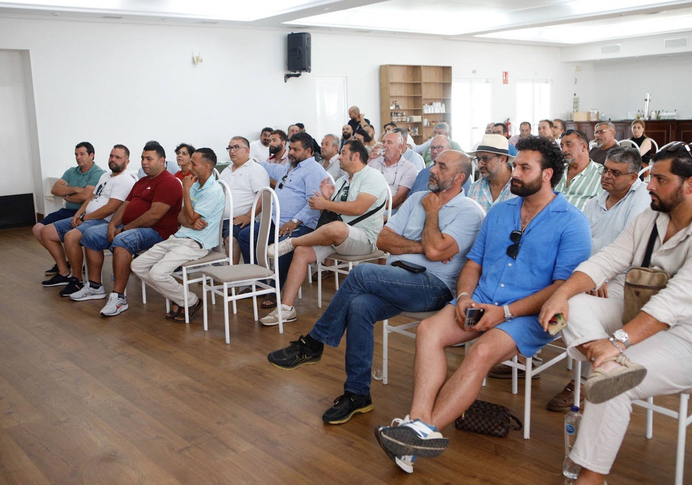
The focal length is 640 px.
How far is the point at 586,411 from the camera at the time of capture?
206 cm

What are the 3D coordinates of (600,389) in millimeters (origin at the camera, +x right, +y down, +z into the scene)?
(765, 441, 1918)

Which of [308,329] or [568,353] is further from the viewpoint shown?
[308,329]

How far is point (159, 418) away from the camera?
9.64ft

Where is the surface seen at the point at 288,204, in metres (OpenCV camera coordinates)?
(-0.44, -0.29, 4.85)

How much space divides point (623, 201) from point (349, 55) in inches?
381

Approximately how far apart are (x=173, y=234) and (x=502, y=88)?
12421 mm

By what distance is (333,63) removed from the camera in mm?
11938

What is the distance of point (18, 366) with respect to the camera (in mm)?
3668

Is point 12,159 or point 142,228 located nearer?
point 142,228

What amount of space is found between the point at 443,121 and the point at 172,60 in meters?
6.47

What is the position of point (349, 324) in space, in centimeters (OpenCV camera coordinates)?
(1, 37, 287)

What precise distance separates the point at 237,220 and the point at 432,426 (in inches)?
117

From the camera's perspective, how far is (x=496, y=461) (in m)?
2.45

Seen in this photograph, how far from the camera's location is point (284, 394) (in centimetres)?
315

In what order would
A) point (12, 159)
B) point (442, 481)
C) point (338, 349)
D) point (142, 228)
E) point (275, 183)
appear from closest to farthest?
point (442, 481) → point (338, 349) → point (142, 228) → point (275, 183) → point (12, 159)

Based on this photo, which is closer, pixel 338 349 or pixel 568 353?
pixel 568 353

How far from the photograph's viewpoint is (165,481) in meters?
2.39

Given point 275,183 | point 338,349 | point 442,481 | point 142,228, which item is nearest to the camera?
point 442,481

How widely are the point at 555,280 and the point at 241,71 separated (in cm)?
906

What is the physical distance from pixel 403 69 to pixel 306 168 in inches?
348

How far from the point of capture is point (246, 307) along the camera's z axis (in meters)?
4.73

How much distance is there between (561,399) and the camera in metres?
2.91
